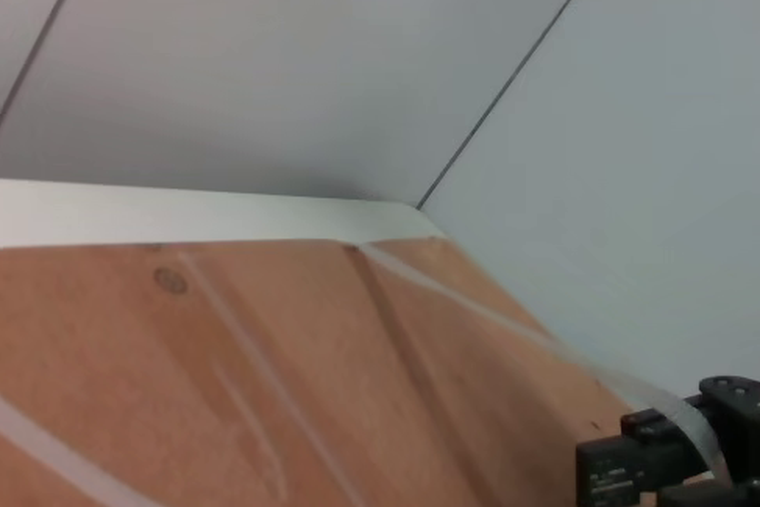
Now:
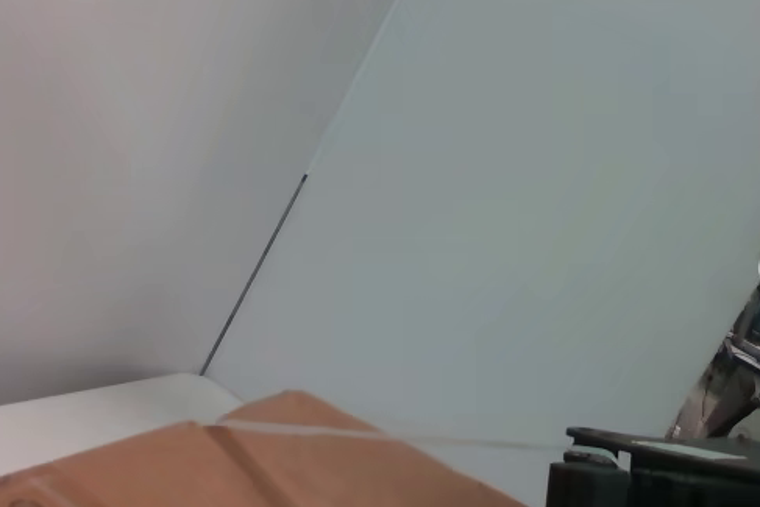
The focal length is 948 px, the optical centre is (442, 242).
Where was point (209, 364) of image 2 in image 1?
[426, 201]
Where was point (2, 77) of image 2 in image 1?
out of view
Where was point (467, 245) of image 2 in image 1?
[721, 111]
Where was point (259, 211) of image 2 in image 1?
[502, 47]
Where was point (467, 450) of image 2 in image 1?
[682, 326]
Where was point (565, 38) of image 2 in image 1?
out of view
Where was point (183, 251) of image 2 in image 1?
[422, 76]
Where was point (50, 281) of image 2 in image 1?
[297, 80]
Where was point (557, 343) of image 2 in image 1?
out of view
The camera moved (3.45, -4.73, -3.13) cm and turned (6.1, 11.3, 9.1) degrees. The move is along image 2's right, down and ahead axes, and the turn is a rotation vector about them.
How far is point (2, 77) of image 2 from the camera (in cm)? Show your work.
In image 1: out of view, so can't triangulate
Estimated depth ≈ 60.3 cm
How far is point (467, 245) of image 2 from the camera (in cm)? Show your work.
In image 1: (721, 111)
Lens distortion: small
Without the rotation = (721, 111) rotated by (-6.1, -11.3, -9.1) degrees = (510, 189)
Shift in y = 189 - 245 = -56 px
Pixels from centre = 189 - 242 = -53 px
Depth = (focal length · move down - pixels from centre · move ahead) / shift = (948 · (-4.73) - (-53) · (-3.13)) / (-56) = (-4484.04 - 165.89) / (-56) = -4649.93 / (-56) = 83.0 cm
